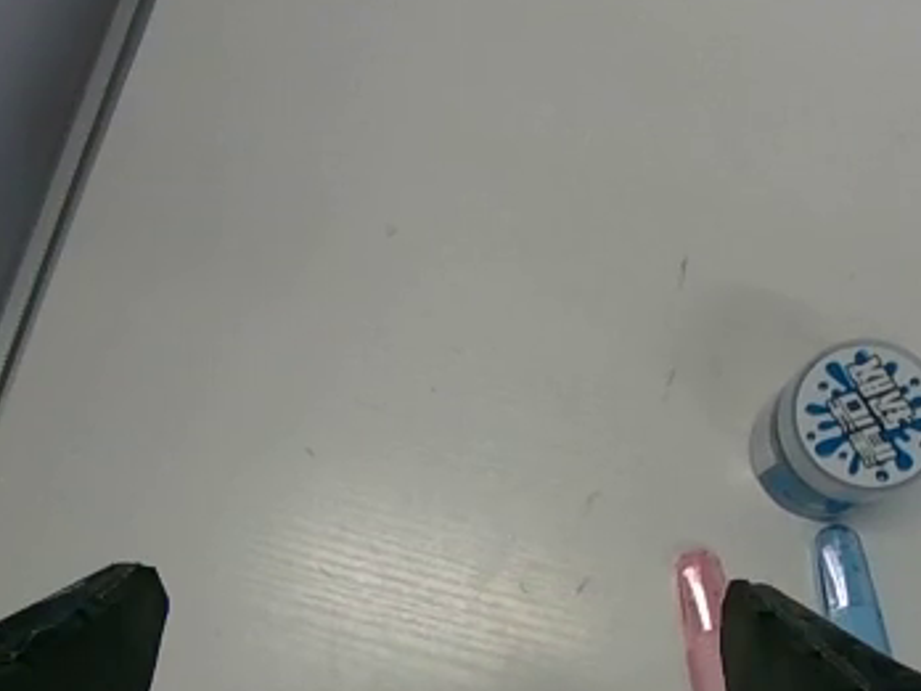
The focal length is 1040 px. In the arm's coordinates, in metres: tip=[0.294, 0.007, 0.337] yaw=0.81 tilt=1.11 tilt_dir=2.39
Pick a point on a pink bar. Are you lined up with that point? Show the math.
Pink bar: at (702, 578)
Where the gripper would land, going straight down: (473, 680)
Gap right in the image ≈ 0.103 m
Gap up in the image ≈ 0.046 m
Image right, in the arm's axes = (cos(yaw), sin(yaw)) = (cos(0.81), sin(0.81)) = (0.689, 0.724)
Image up, in the arm's axes = (-sin(yaw), cos(yaw)) = (-0.724, 0.689)
Move = gap right × image right + gap up × image up = 0.103 × (0.689, 0.724) + 0.046 × (-0.724, 0.689) = (0.038, 0.106) m
Goal = tip + move = (0.294, 0.007) + (0.038, 0.106) = (0.332, 0.113) m
Length of the move = √(0.038² + 0.106²) = 0.113 m
Lined up (within 0.02 m)? 0.113 ≥ 0.02, so no
